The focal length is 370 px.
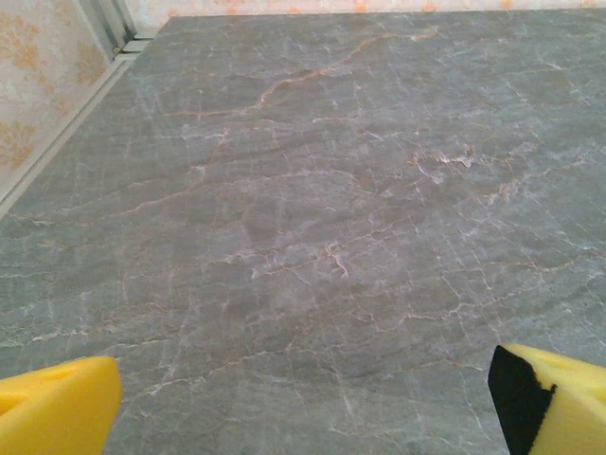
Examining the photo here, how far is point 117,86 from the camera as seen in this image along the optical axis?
33.7 centimetres

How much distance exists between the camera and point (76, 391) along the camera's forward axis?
0.264ft

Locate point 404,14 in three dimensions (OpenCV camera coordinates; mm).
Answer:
(106, -213, 369)

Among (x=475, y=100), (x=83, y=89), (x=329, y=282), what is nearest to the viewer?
(x=329, y=282)

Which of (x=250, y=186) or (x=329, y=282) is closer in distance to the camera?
(x=329, y=282)

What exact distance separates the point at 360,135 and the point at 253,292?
0.138m

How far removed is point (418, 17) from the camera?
1.187 feet

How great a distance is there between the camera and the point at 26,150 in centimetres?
35.7

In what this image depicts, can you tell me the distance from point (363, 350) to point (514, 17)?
35.0 centimetres

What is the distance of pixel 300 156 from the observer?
0.254 meters

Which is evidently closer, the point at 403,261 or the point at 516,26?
the point at 403,261

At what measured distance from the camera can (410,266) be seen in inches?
7.63

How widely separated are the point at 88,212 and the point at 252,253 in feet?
0.390

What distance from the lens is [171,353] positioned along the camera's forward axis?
0.585 feet

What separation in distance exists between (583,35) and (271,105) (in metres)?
0.272

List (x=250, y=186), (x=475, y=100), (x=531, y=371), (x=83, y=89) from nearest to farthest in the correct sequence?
(x=531, y=371) → (x=250, y=186) → (x=475, y=100) → (x=83, y=89)

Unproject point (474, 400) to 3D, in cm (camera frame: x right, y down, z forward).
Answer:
(7.3, 7.1, 15.3)

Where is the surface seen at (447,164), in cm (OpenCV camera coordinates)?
(9.5, -4.1, 23.6)

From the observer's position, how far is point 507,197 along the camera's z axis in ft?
0.706

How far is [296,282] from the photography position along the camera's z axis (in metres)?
0.195

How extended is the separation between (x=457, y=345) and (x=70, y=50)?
1.527ft

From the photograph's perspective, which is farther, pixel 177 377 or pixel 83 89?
pixel 83 89

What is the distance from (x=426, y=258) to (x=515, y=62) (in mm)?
212
